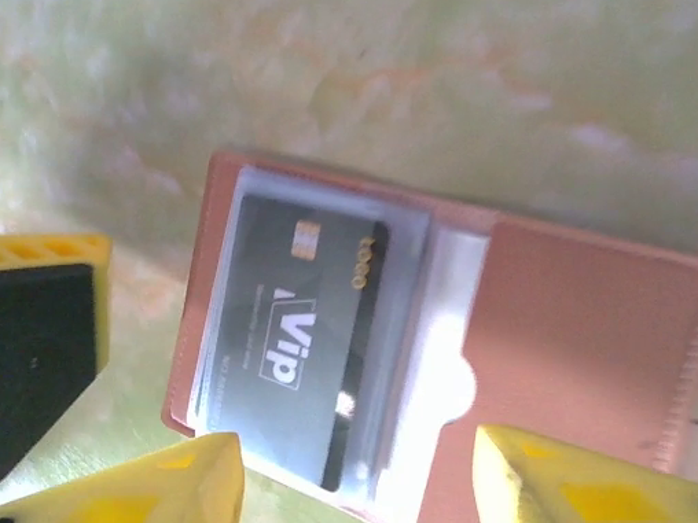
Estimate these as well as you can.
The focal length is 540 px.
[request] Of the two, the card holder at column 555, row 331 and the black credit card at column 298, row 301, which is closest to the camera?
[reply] the card holder
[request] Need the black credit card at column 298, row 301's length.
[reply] about 3.4 inches
